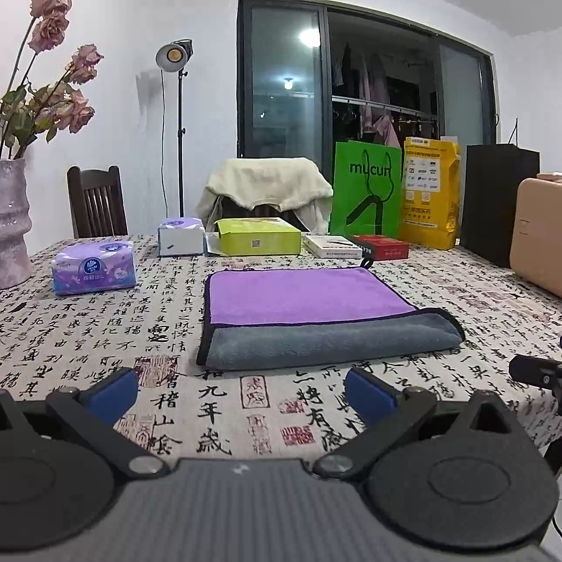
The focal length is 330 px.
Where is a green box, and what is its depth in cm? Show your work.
Location: (257, 235)
Endpoints: (218, 237), (301, 235)
Apparent size = √((301 - 218)² + (237 - 235)²) = 83 px
Real size ≈ 17.6 cm
Depth = focal length × real size / apparent size = 330 × 17.6 / 83 = 70.0 cm
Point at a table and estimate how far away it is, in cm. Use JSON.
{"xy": [26, 348], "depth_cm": 31.2}
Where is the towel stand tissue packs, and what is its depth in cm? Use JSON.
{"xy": [93, 267], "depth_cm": 45.7}
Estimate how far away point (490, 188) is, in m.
0.658
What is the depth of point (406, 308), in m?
0.405
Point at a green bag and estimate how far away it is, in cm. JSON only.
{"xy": [368, 187], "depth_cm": 76.2}
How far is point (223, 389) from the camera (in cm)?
26.7
